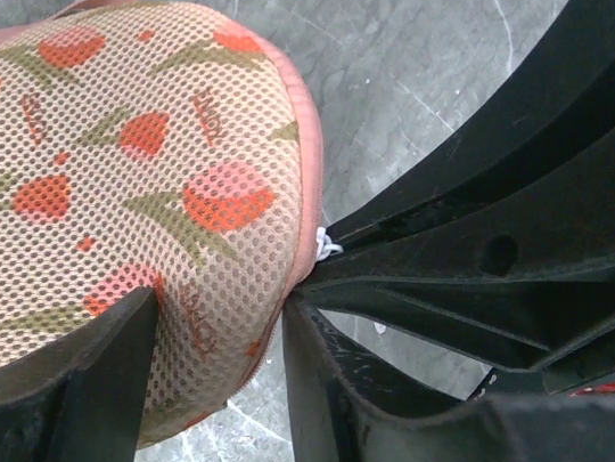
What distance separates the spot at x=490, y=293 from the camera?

about 0.135 m

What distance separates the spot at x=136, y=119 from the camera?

about 0.155 m

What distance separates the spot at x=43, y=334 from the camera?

about 0.137 m

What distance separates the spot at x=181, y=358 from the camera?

about 0.133 m

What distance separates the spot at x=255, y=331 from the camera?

about 0.134 m

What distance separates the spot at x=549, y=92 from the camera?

about 0.099 m

